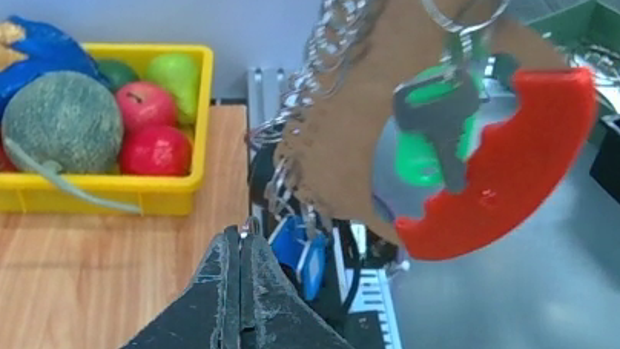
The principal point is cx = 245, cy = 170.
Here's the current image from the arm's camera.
Estimate the offset from the camera to the green melon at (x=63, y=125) in inches, expressed along x right, y down, z forward.
Answer: (-6.9, -1.7, 25.2)
